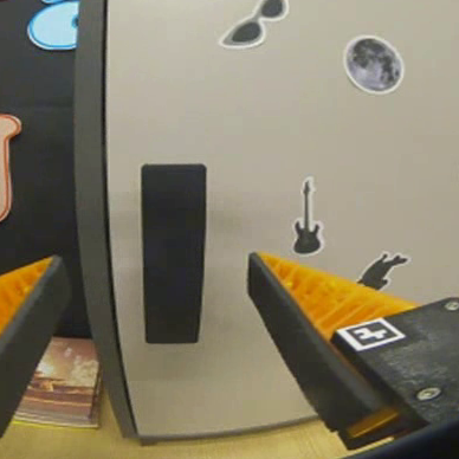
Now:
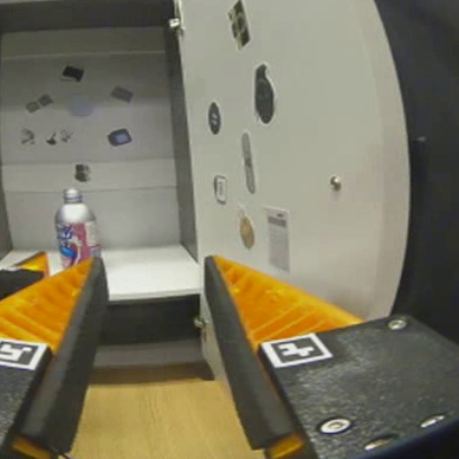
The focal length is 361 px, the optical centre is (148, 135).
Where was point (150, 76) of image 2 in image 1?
hidden
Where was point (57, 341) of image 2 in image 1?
on the gripper
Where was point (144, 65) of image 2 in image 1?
hidden
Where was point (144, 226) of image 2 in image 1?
hidden
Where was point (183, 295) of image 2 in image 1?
hidden
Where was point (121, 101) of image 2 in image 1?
hidden
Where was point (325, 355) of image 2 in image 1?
on the gripper
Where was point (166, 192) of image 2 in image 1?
hidden
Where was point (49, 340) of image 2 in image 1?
on the gripper
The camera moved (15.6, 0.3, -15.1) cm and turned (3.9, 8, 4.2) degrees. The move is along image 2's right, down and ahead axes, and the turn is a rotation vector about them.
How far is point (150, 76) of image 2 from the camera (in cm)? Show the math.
Match in image 1: hidden, so can't triangulate
Estimated depth ≈ 86.1 cm
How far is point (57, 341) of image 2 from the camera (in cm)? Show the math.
Match in image 1: it moves with the camera, so can't triangulate
Estimated depth ≈ 8.4 cm
